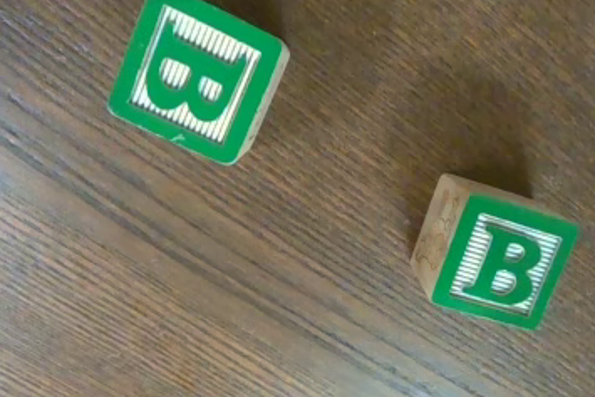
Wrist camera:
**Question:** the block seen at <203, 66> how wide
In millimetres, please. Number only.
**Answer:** 31

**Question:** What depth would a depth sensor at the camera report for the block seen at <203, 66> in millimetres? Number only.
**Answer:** 117

